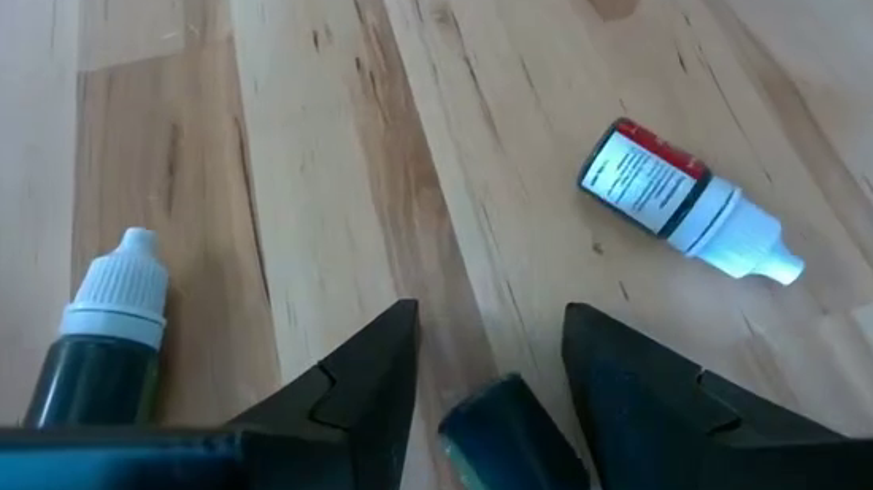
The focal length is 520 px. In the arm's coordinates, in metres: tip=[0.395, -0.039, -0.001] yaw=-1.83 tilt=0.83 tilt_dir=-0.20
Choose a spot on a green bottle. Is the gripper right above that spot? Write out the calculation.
Green bottle: pixel (94, 346)
Spot straight below the gripper: (502, 332)
Error right in the image ≈ -0.072 m
Error up in the image ≈ -0.009 m
Image right, in the arm's axes = (cos(yaw), sin(yaw)) = (cos(-1.83), sin(-1.83)) = (-0.256, -0.967)
Image up, in the arm's axes = (-sin(yaw), cos(yaw)) = (0.967, -0.256)
Move = error right * image right + error up * image up = -0.072 * (-0.256, -0.967) + (-0.009) * (0.967, -0.256) = (0.010, 0.072) m
New position = tip + move = (0.395, -0.039) + (0.010, 0.072) = (0.405, 0.033) m
Distance to move = sqrt(0.010^2 + 0.072^2) = 0.073 m
Lined up (within 0.02 m)? 0.073 >= 0.02, so no
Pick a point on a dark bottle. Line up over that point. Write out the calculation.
Dark bottle: pixel (497, 436)
Spot straight below the gripper: (502, 332)
Error right in the image ≈ -0.002 m
Error up in the image ≈ -0.023 m
Image right, in the arm's axes = (cos(yaw), sin(yaw)) = (cos(-1.83), sin(-1.83)) = (-0.256, -0.967)
Image up, in the arm's axes = (-sin(yaw), cos(yaw)) = (0.967, -0.256)
Move = error right * image right + error up * image up = -0.002 * (-0.256, -0.967) + (-0.023) * (0.967, -0.256) = (-0.022, 0.008) m
New position = tip + move = (0.395, -0.039) + (-0.022, 0.008) = (0.373, -0.031) m
Distance to move = sqrt((-0.022)^2 + 0.008^2) = 0.023 m
Lined up to begin with (within 0.02 m)? 0.023 >= 0.02, so no
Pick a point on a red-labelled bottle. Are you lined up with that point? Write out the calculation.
Red-labelled bottle: pixel (681, 203)
Spot straight below the gripper: (502, 332)
Error right in the image ≈ 0.035 m
Error up in the image ≈ 0.017 m
Image right, in the arm's axes = (cos(yaw), sin(yaw)) = (cos(-1.83), sin(-1.83)) = (-0.256, -0.967)
Image up, in the arm's axes = (-sin(yaw), cos(yaw)) = (0.967, -0.256)
Move = error right * image right + error up * image up = 0.035 * (-0.256, -0.967) + 0.017 * (0.967, -0.256) = (0.007, -0.038) m
New position = tip + move = (0.395, -0.039) + (0.007, -0.038) = (0.402, -0.077) m
Distance to move = sqrt(0.007^2 + (-0.038)^2) = 0.039 m
Lined up (within 0.02 m)? 0.039 >= 0.02, so no
